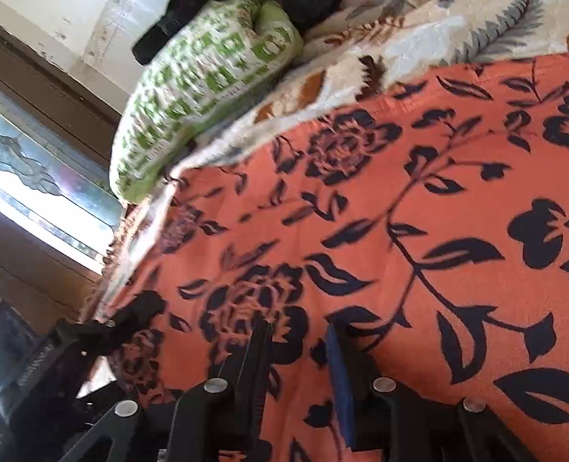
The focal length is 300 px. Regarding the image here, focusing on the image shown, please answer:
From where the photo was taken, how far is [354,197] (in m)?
0.160

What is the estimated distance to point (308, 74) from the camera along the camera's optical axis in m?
0.402

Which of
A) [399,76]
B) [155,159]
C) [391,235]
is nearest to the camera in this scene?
[391,235]

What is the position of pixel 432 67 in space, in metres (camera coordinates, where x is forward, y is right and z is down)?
(0.221, 0.134, -0.154)

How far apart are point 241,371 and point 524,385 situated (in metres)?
0.093

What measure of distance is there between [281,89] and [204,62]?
0.442 ft

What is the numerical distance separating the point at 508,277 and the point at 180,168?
0.522 metres

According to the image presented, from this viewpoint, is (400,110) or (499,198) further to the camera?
(400,110)

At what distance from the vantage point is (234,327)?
16.0cm

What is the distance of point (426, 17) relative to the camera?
0.915ft

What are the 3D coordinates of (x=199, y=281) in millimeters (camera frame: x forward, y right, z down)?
(201, -59, 35)

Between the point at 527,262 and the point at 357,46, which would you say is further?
the point at 357,46

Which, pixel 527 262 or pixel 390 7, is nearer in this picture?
pixel 527 262

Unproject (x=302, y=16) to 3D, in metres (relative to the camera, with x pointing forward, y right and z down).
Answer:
(0.412, 0.027, -0.366)

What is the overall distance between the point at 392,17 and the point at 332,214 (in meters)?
0.383

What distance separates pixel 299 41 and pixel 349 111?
0.290 meters

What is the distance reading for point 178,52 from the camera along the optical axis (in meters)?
0.435

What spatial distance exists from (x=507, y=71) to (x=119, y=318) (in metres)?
0.296

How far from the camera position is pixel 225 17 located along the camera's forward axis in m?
0.388

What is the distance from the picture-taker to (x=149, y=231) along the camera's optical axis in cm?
51.6

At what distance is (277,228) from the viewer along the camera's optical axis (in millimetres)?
188

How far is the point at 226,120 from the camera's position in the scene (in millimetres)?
499

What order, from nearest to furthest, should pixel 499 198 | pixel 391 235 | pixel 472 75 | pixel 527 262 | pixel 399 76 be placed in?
pixel 527 262
pixel 499 198
pixel 391 235
pixel 472 75
pixel 399 76
